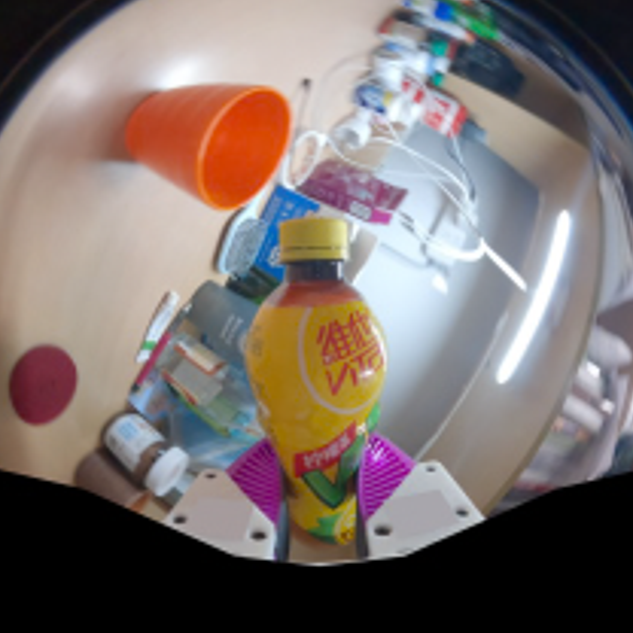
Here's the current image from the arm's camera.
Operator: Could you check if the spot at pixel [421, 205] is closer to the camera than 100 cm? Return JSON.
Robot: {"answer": true}
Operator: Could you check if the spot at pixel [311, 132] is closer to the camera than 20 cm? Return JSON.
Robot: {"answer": false}
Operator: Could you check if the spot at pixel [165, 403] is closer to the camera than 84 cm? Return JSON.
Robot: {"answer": true}
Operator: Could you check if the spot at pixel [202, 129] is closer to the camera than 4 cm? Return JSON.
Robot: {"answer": false}
